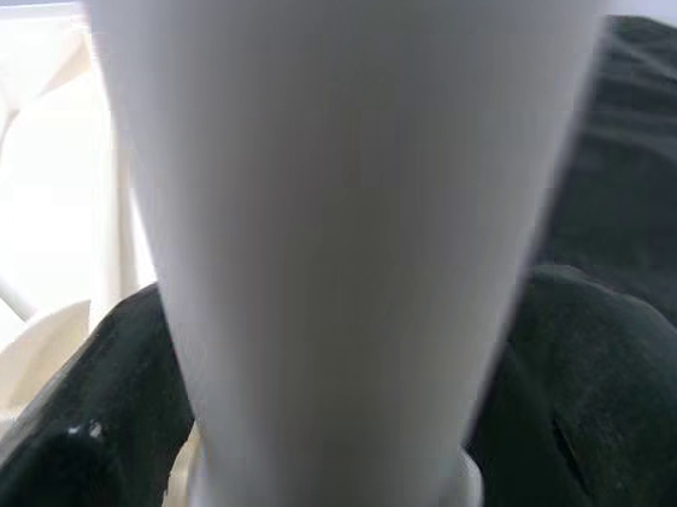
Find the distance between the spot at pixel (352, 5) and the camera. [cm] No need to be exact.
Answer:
4 cm
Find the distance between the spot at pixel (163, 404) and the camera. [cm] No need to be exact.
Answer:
6 cm
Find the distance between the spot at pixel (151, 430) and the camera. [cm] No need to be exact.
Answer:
6 cm
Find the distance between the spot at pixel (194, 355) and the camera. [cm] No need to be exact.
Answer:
6 cm
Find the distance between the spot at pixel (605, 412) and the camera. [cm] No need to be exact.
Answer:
6 cm
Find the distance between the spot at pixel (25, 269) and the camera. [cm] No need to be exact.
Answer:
17 cm
